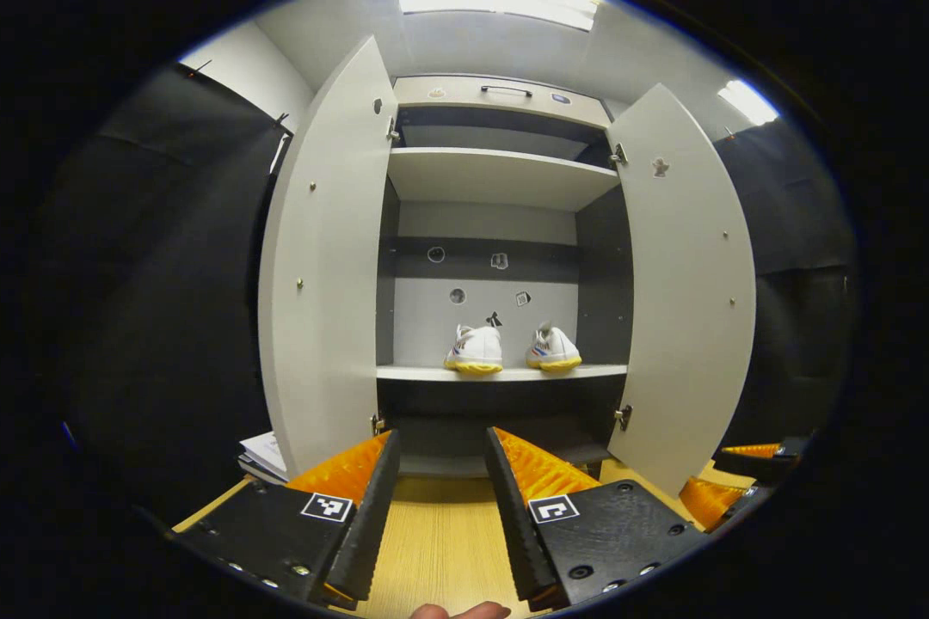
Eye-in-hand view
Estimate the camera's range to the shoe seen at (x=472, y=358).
360 millimeters
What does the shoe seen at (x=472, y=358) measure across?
69 millimeters
